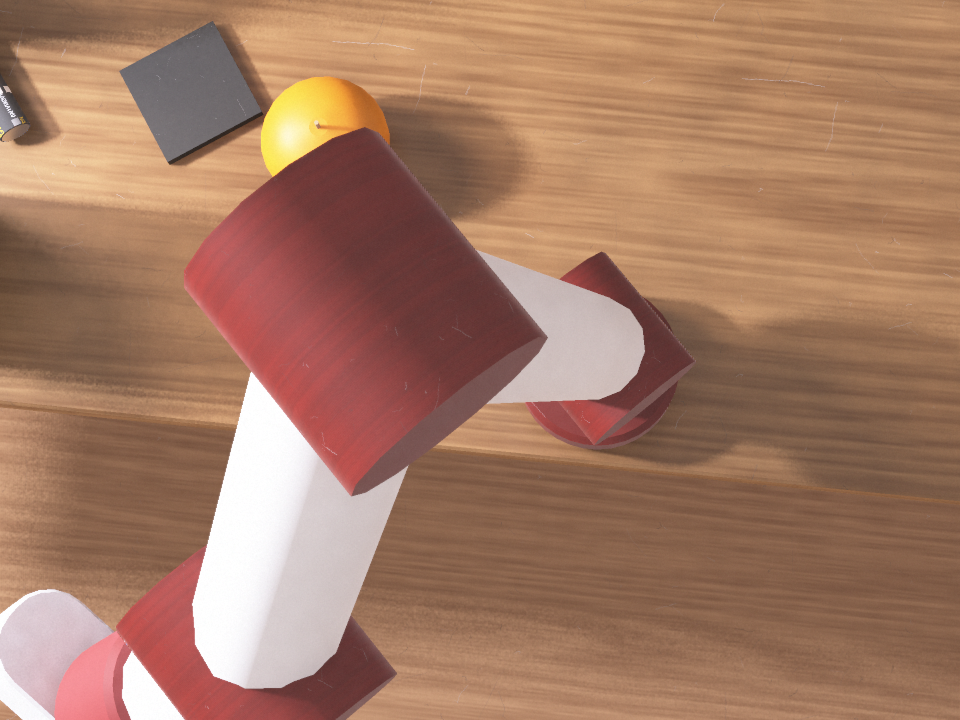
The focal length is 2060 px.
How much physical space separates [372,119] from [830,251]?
290 mm

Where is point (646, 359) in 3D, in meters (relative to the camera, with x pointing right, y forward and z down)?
(0.090, 1.116, 0.000)

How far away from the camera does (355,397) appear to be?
57.3cm

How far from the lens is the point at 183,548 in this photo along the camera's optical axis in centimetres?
206.3

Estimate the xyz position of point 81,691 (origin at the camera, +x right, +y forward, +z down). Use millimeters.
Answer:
(-165, 852, 137)

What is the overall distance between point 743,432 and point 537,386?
0.449 m

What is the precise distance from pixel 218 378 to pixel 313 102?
0.182m

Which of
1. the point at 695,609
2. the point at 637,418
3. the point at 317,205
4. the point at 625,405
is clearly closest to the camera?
the point at 317,205

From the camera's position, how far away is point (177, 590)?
2.479 feet

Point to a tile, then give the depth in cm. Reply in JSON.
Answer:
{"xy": [191, 93], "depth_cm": 127.5}

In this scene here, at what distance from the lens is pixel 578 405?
113.0cm

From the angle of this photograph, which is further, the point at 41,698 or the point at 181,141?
the point at 181,141

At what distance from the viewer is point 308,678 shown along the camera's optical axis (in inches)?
29.60

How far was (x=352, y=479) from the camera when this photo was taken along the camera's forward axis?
0.585 m

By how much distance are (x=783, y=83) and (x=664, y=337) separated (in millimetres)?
227

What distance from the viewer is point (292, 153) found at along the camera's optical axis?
1.208 m

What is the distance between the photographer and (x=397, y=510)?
205.9 cm
